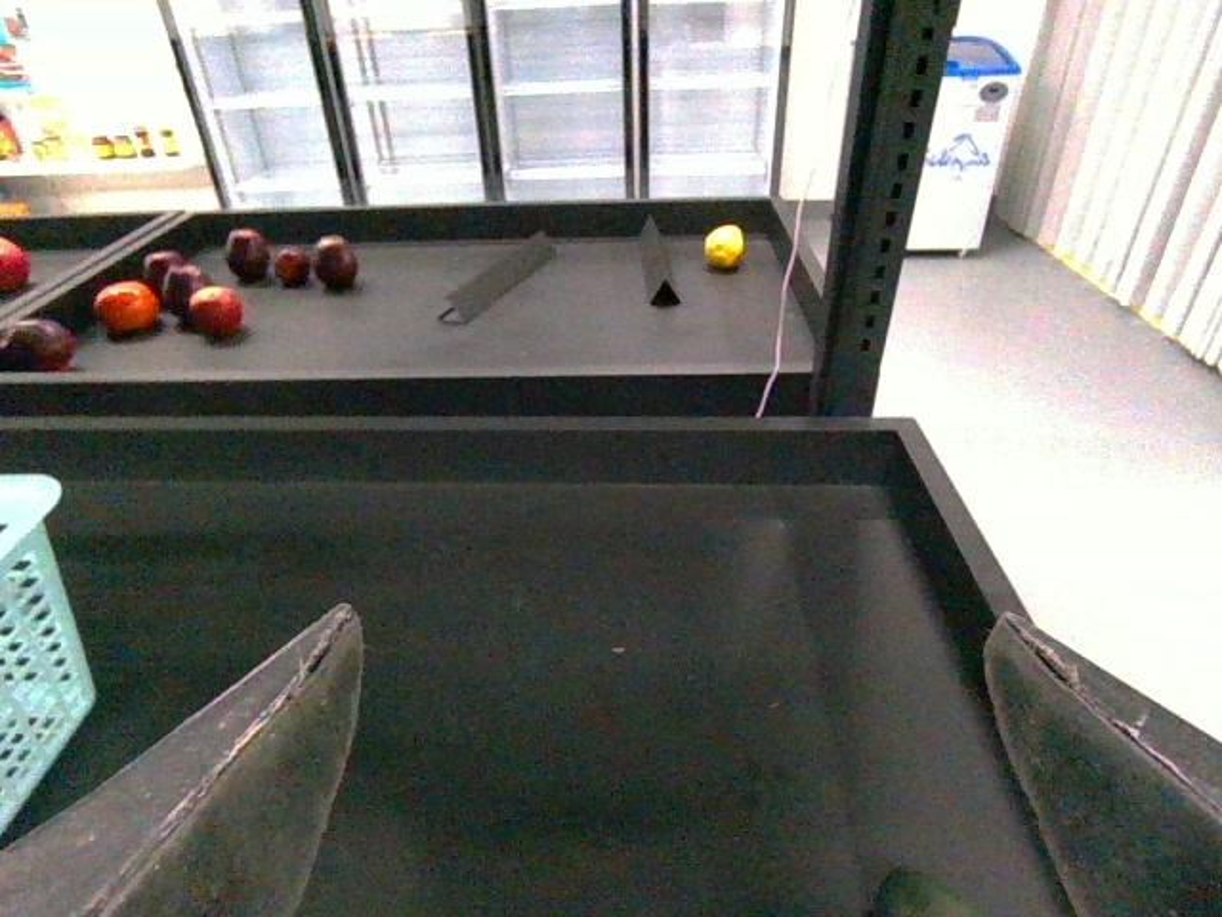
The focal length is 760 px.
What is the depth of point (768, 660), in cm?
61.1
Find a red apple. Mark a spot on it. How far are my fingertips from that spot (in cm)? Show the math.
Where the fingertips would meet: at (671, 638), depth ≈ 10.0 cm
Red apple: at (214, 304), depth ≈ 114.4 cm
Forward = object depth − fingertip depth = 114.4 − 10.0 = 104.4 cm
Right of the fingertips ≈ -60.8 cm
Down from the fingertips ≈ -27.0 cm
Distance = √(forward² + right² + down²) = √(104.4² + (-60.8)² + (-27.0)²) = 123.8 cm
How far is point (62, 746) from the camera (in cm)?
53.5
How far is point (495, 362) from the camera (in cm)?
105.5
